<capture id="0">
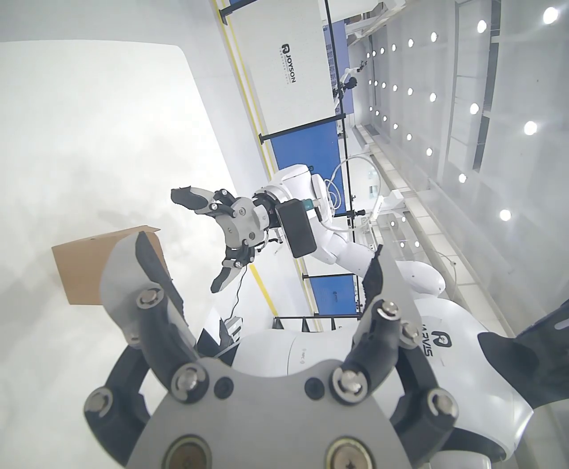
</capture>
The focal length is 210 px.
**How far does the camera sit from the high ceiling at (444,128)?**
~15.2 ft.

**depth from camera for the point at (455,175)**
~15.4 ft.

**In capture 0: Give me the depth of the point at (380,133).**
~21.6 ft.

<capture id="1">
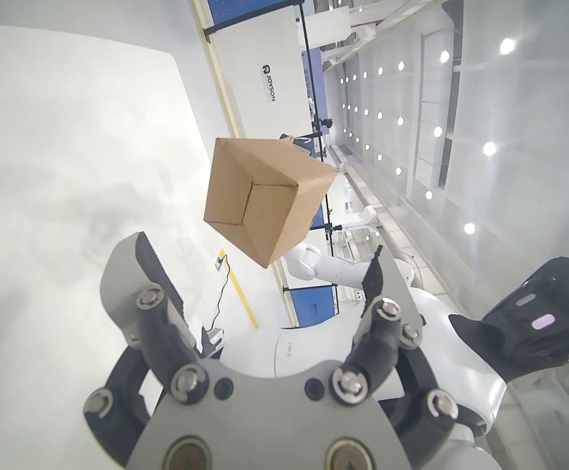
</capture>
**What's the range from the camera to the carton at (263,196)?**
~0.5 ft.

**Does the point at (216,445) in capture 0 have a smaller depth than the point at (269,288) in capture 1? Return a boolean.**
True

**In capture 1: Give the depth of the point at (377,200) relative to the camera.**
~22.2 ft.

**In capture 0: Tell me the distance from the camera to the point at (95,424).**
~0.2 ft.

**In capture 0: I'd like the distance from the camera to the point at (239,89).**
~8.3 ft.

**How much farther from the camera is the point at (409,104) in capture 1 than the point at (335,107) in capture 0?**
7.4 ft.

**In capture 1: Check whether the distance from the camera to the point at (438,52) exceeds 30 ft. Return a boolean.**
False

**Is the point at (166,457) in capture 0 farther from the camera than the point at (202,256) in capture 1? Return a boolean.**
False

